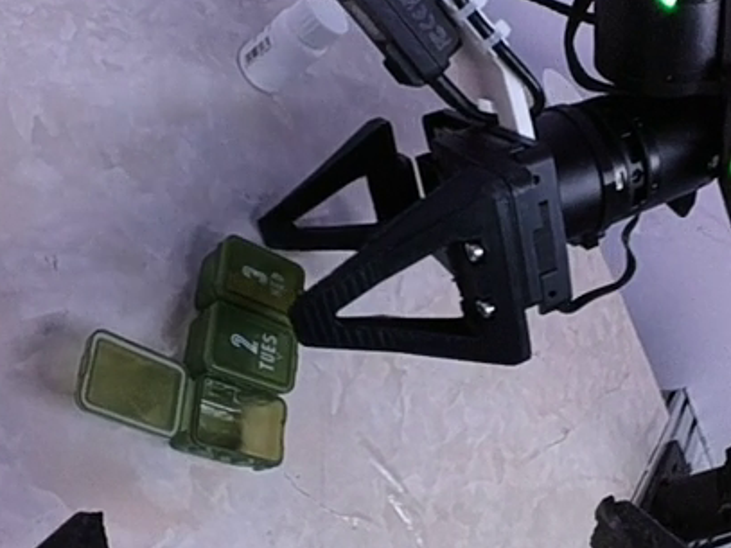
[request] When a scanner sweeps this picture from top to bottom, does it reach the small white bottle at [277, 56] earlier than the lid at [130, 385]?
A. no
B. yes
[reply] B. yes
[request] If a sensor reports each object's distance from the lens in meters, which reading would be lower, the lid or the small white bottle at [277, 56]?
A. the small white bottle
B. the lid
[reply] B. the lid
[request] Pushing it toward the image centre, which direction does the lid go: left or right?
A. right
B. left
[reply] A. right
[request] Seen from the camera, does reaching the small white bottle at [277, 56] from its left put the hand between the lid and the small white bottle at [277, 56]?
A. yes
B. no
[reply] A. yes
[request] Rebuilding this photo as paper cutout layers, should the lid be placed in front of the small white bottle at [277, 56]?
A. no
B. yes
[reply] B. yes
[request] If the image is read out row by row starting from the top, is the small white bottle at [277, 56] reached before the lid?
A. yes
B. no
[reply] A. yes
